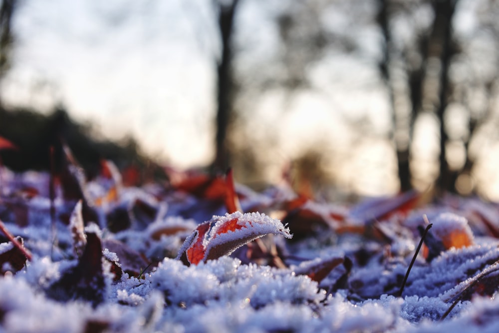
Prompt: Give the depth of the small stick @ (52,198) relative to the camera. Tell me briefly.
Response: It's roughly 0.49 meters from the lens.

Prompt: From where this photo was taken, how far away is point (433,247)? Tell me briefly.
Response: Roughly 0.50 meters.

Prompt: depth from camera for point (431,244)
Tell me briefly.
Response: Point (431,244) sits about 0.50 meters away.

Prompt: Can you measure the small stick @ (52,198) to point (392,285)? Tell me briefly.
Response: Approximately 0.24 meters.

